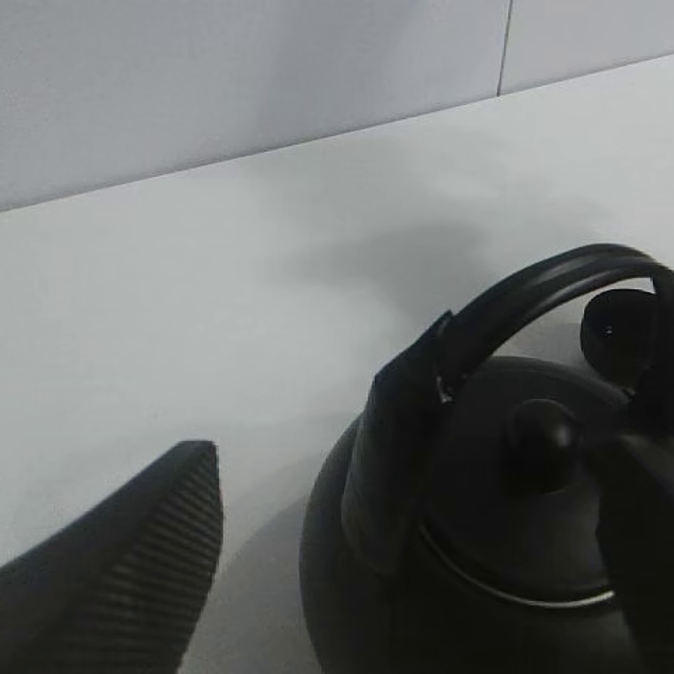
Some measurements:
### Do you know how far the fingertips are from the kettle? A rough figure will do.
74mm

